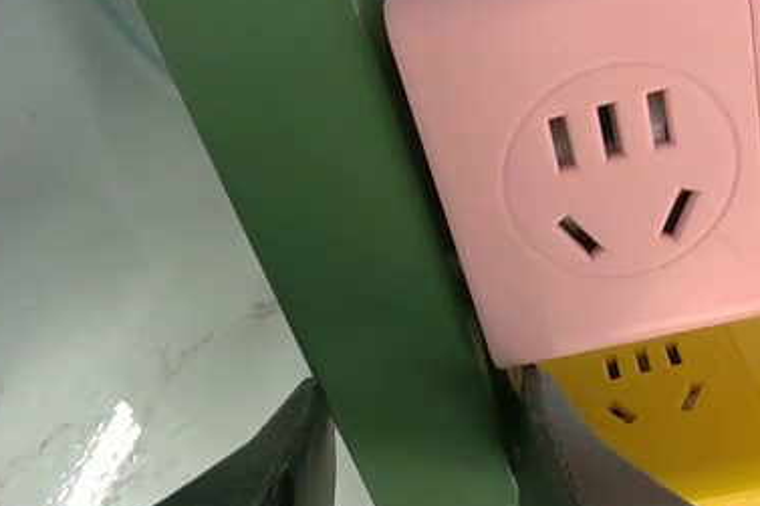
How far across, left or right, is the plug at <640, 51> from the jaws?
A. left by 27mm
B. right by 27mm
B
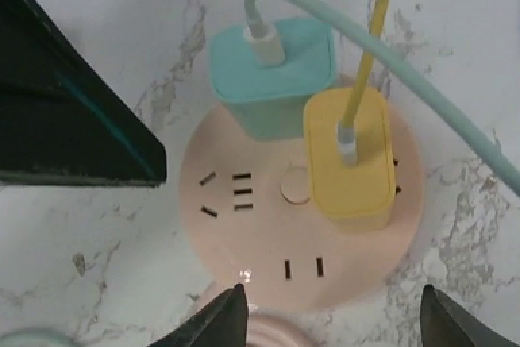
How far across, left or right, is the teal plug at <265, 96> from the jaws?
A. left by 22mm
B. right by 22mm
A
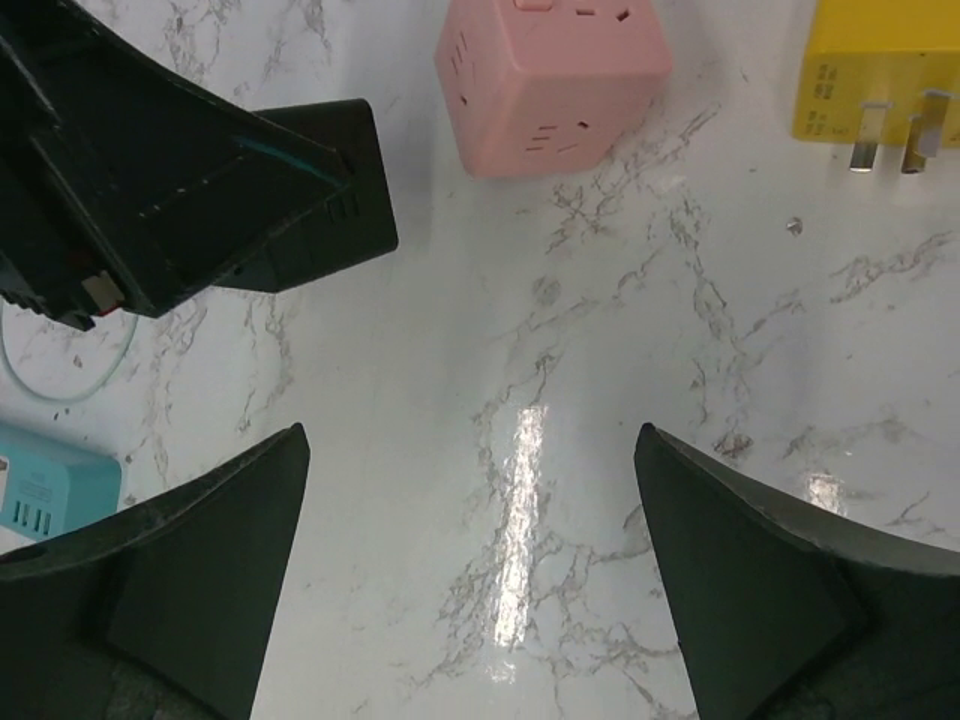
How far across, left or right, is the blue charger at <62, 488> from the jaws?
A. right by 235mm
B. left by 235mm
B
